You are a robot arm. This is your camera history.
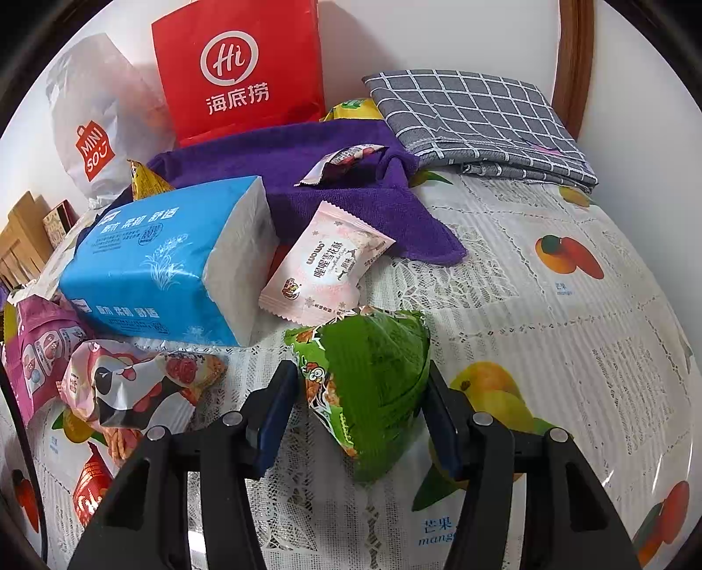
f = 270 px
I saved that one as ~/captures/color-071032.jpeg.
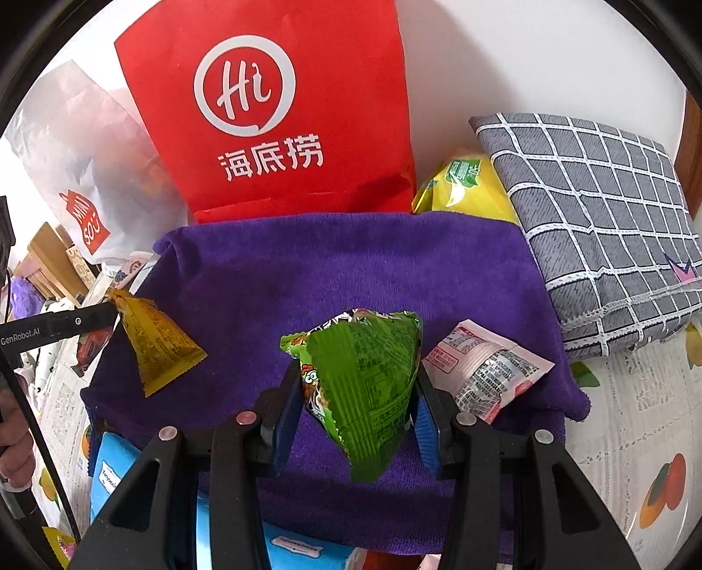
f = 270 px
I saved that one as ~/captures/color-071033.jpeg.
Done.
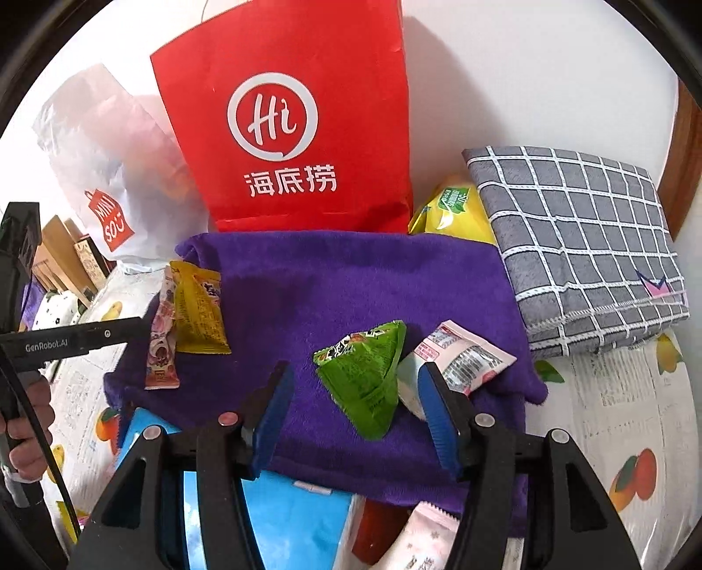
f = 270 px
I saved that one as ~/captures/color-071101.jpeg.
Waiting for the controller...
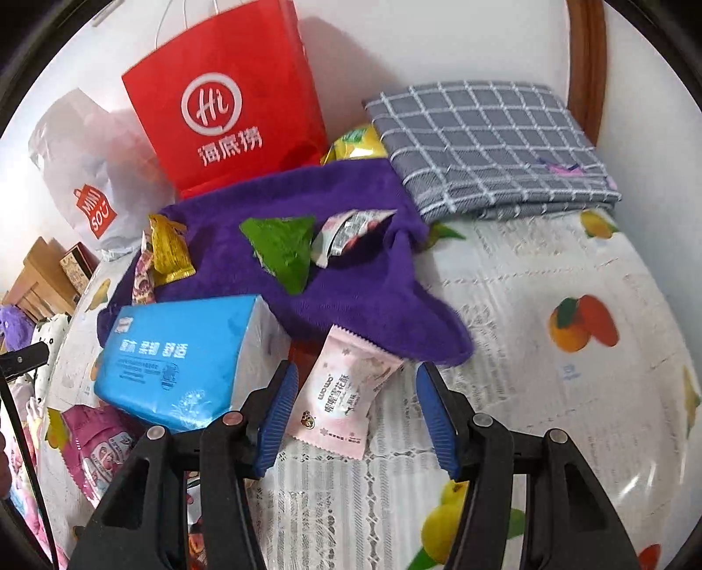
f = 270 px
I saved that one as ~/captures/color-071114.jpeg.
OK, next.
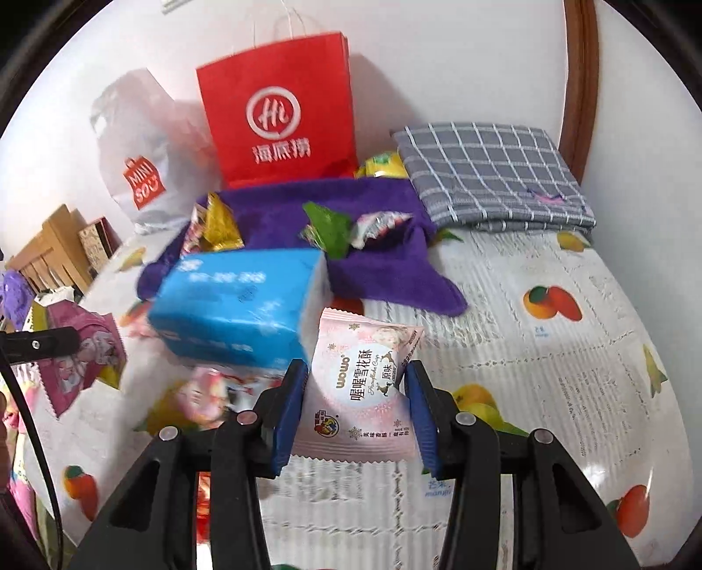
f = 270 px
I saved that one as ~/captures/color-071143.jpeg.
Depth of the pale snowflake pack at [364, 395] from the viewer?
10.0 cm
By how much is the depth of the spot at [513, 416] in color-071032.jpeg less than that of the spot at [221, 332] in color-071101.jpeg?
11.1 cm
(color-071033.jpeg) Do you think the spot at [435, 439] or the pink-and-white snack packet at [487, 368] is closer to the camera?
The spot at [435, 439]
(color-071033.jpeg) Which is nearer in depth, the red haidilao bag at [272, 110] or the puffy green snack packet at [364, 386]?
The puffy green snack packet
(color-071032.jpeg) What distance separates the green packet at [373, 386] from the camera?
7.7 cm
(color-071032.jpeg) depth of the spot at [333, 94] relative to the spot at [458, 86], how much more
5.7 cm
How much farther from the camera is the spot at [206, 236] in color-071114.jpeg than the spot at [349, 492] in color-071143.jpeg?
16.4 cm
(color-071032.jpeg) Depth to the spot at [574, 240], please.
18.9 cm
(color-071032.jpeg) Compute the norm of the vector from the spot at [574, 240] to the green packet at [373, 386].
24.3 cm
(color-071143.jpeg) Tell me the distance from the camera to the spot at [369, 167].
39.5 cm
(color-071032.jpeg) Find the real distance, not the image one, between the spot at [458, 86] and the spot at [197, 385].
47.8 cm
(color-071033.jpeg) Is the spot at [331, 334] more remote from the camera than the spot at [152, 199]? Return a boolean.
False
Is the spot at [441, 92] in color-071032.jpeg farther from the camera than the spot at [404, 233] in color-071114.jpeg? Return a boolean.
True
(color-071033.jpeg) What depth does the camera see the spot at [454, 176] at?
20.0 cm
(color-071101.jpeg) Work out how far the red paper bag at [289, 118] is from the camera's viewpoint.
18.0 cm
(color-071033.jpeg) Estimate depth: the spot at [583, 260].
13.6 cm
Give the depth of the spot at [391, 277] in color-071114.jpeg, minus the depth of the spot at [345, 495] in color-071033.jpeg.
6.0 cm
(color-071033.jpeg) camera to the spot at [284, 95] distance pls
14.1 cm
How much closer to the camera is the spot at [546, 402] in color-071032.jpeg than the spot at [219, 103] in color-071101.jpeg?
6.1 cm
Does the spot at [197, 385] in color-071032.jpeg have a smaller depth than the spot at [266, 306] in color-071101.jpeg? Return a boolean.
True
